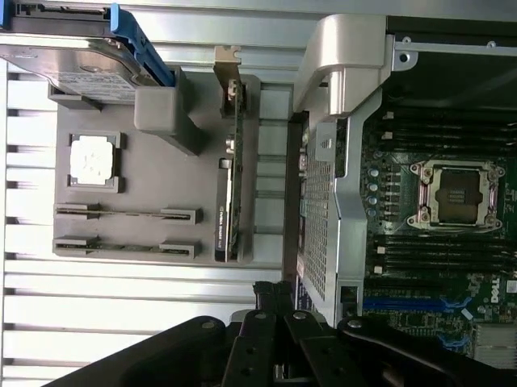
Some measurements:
- Direction check: does moving the processor socket seen at (456,189) to the square silver processor chip seen at (92,151) mean going left or right in the image?
- Left.
- Is the square silver processor chip seen at (92,151) too wide relative to a 3 cm gripper opening?
- Yes.
